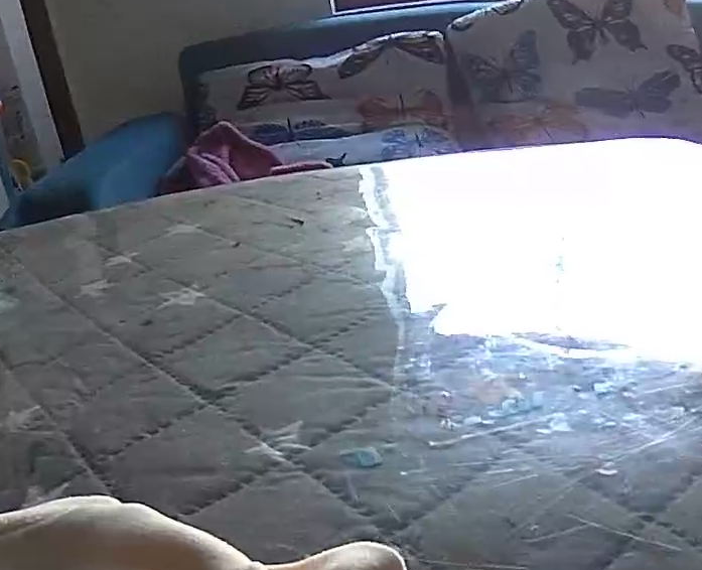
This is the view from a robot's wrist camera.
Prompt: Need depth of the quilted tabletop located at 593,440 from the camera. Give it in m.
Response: 0.234 m

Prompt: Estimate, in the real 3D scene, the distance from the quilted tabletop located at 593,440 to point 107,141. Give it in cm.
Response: 166.2 cm

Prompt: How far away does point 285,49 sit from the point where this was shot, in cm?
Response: 188.9 cm

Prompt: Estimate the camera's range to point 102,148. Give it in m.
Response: 1.629 m

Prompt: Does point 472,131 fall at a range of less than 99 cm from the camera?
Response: no

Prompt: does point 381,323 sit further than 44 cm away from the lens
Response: no

